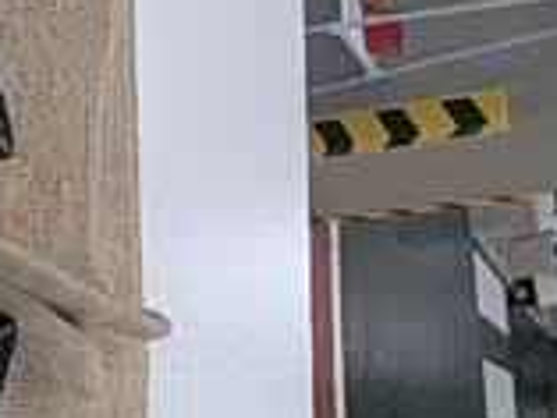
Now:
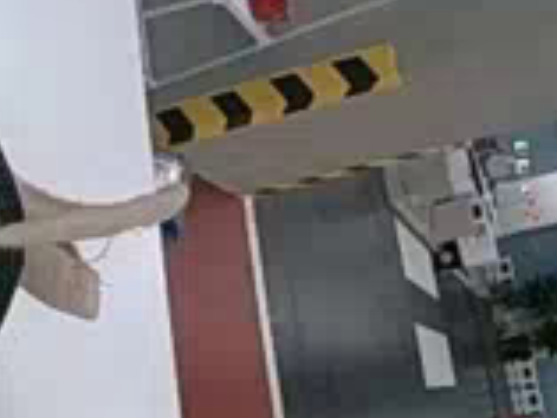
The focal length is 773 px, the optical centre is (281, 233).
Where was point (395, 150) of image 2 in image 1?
[492, 193]
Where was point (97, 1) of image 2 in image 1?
[278, 95]
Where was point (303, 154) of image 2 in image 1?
[398, 187]
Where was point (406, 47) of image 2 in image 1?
[519, 94]
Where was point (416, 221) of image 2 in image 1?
[494, 254]
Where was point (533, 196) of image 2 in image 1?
out of view
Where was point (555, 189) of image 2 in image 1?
out of view
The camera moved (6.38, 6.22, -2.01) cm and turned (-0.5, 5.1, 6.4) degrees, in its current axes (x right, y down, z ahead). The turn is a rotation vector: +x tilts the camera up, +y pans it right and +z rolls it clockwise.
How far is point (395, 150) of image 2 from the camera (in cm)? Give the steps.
Same point in image 1: (492, 193)
Lens distortion: small
With the camera's turn undone = (492, 193) rotated by (0.5, -5.1, -6.4) degrees = (414, 168)
Disparity in x = 414 - 395 = 19 px
Pixels from centre = 414 - 281 = 133 px
Depth = (focal length × move right - pixels from centre × move ahead) / disparity = (773 × 6.38 - 133 × (-2.01)) / 19 = (4931.74 - (-267.33)) / 19 = 5199.07 / 19 = 273.6 cm
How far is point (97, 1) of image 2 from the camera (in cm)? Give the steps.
Same point in image 1: (278, 95)
Lens distortion: small
With the camera's turn undone = (278, 95) rotated by (0.5, -5.1, -6.4) degrees = (193, 92)
Disparity in x = 193 - 97 = 96 px
Pixels from centre = 193 - 281 = -88 px
Depth = (focal length × move right - pixels from centre × move ahead) / disparity = (773 × 6.38 - (-88) × (-2.01)) / 96 = (4931.74 - 176.88) / 96 = 4754.86 / 96 = 49.5 cm
